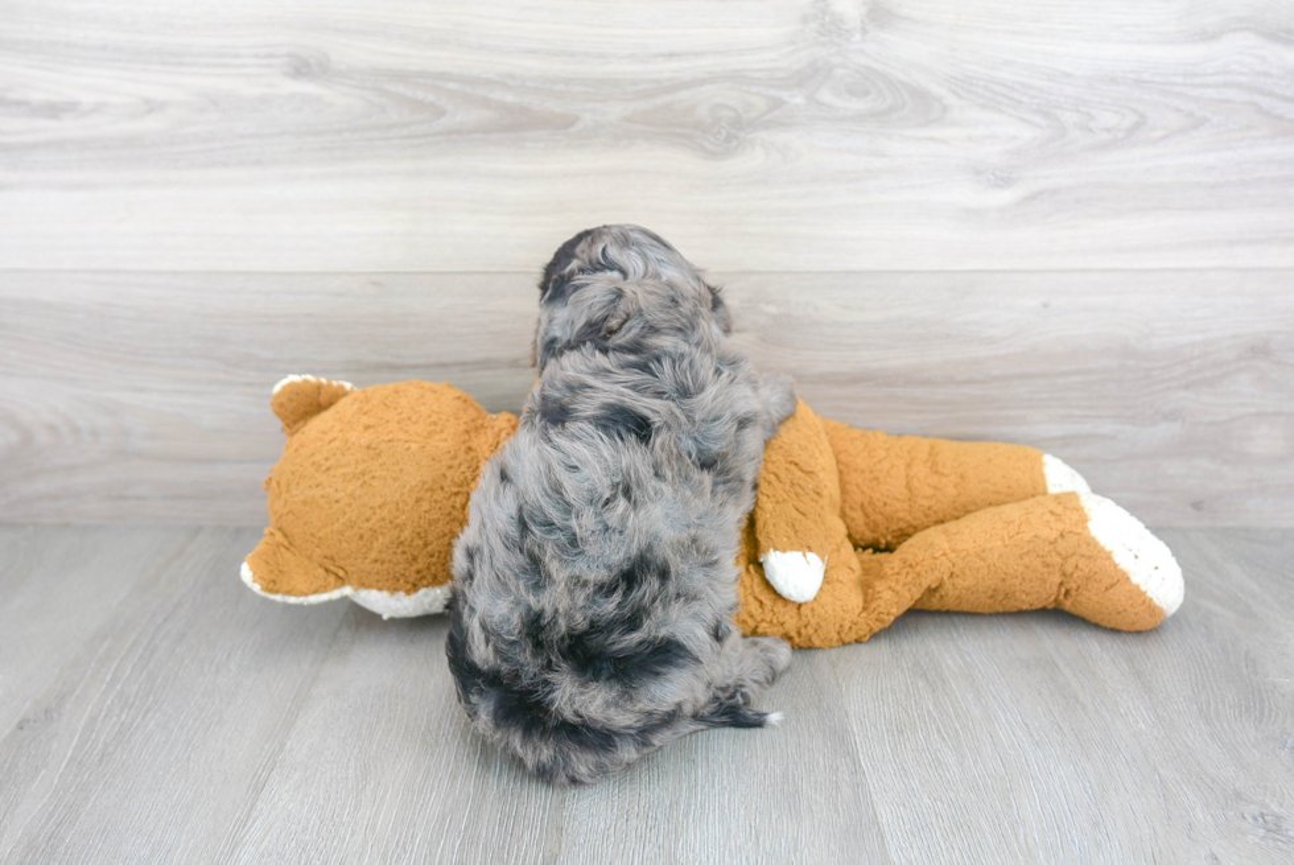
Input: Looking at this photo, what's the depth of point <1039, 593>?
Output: ~60.1 cm
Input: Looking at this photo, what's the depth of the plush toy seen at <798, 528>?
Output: ~57.3 cm
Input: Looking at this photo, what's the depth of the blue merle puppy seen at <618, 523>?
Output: ~47.3 cm
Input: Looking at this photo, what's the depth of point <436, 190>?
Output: ~64.5 cm
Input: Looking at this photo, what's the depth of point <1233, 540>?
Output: ~71.0 cm
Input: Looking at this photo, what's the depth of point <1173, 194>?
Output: ~64.5 cm
